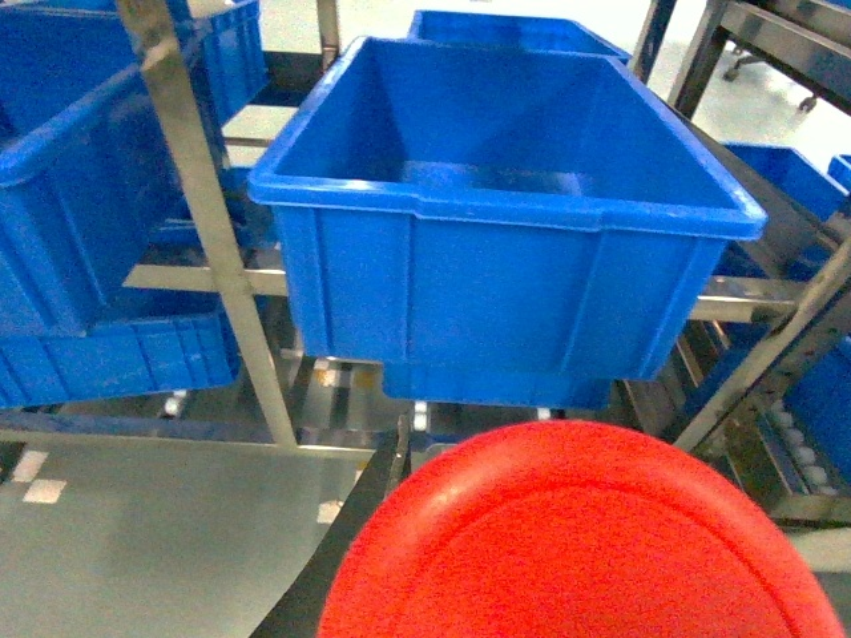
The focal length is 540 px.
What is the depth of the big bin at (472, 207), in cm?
36.4
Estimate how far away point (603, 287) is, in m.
0.406
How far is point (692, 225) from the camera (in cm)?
35.6
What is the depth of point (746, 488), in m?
0.909
